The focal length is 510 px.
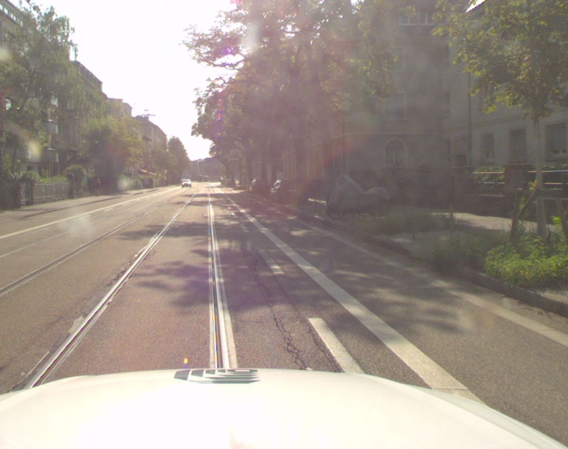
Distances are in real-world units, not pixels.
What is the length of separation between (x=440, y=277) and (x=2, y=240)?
10.7 m

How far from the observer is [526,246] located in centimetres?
795

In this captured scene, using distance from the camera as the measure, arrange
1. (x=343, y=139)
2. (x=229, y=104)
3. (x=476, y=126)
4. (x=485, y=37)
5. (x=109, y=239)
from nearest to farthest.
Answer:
(x=485, y=37) < (x=109, y=239) < (x=476, y=126) < (x=343, y=139) < (x=229, y=104)

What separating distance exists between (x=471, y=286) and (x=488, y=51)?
359 cm

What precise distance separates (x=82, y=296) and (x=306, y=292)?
295cm

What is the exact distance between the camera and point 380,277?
26.9 ft

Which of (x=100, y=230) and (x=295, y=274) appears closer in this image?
(x=295, y=274)

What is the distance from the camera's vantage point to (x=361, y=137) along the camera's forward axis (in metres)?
33.4

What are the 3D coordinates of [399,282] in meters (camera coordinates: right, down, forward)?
(1.58, 0.80, 7.85)

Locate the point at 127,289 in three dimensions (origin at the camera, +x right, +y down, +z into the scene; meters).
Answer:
(-2.20, 0.88, 6.95)

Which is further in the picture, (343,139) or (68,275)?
(343,139)

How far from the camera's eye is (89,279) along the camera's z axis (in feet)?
25.1

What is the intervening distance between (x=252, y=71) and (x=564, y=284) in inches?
958

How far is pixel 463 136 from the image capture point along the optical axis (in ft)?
103

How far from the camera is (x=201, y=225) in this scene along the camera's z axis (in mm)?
16642

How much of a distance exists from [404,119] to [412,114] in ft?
2.03

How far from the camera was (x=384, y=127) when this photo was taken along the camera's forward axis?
3356 centimetres

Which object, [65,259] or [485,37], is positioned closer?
[485,37]

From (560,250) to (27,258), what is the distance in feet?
29.9

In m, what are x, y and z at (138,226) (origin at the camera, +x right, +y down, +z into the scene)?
(-4.80, 0.07, 16.13)

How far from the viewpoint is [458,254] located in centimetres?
876

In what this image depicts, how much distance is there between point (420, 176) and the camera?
27.2m

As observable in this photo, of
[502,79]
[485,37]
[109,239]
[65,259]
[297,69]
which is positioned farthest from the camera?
[297,69]
